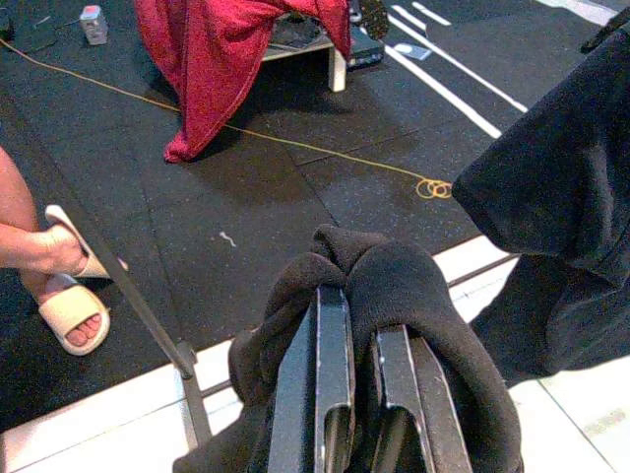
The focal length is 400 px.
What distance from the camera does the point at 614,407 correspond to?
0.81 metres

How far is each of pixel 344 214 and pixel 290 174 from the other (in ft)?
0.69

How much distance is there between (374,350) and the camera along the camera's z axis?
0.244ft

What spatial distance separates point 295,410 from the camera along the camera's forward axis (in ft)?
0.21

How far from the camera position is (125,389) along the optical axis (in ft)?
2.51

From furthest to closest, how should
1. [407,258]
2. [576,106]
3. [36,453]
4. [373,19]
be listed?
[373,19]
[36,453]
[576,106]
[407,258]

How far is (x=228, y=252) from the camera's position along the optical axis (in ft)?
3.21

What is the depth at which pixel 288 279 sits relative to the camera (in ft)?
0.37

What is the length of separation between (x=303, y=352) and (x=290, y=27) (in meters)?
1.37

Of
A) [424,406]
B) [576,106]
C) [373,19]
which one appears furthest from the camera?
[373,19]

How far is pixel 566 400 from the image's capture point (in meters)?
0.81

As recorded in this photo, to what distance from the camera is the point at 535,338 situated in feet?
1.65

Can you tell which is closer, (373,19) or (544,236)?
(544,236)

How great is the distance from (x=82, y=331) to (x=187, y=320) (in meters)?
0.20

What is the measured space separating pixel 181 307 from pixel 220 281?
0.10 m

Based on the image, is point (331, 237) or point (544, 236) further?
point (544, 236)

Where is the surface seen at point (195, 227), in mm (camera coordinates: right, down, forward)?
(-313, -31, 1027)

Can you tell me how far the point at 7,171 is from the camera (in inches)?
27.48

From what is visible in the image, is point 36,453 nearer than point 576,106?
No

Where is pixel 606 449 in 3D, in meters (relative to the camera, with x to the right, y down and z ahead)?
(0.553, 0.399, 0.759)

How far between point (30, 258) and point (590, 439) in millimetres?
1113

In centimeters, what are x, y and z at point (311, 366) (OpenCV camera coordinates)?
(-0.1, 2.3, 7.1)

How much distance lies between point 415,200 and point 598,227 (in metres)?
0.79
